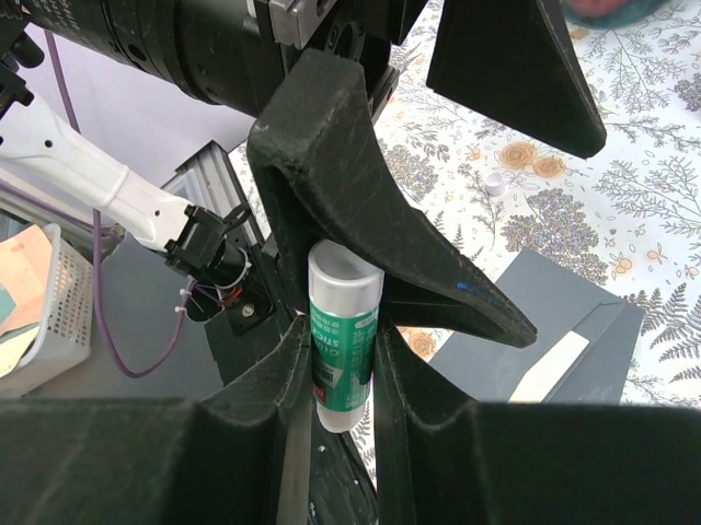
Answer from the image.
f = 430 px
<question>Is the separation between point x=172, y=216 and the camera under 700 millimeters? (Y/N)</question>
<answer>Y.</answer>
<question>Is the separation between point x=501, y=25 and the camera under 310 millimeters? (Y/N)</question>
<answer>Y.</answer>
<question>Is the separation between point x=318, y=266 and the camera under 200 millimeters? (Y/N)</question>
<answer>Y.</answer>
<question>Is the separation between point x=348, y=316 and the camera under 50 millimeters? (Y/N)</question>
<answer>N.</answer>
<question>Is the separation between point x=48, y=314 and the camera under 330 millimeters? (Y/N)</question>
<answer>N.</answer>
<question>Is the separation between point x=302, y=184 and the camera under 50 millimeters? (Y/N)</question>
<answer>N.</answer>
